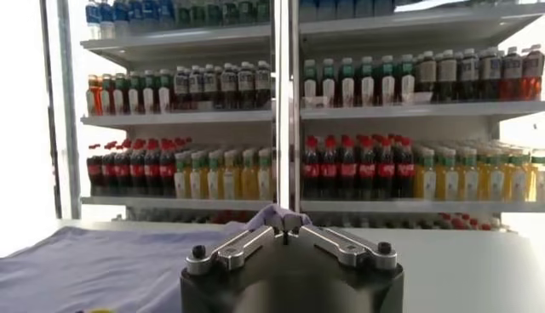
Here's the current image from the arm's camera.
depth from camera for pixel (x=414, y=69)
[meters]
Approximately 1.058 meters.
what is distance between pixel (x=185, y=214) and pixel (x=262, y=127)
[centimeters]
My estimate is 59.1 centimeters.
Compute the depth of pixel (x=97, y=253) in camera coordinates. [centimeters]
The camera is 48.1 centimeters from pixel (x=97, y=253).
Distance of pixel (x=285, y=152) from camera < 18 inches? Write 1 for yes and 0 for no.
0
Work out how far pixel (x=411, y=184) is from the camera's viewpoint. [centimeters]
The camera is 105.1 centimeters from pixel (x=411, y=184).
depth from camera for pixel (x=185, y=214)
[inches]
56.1 inches or so.
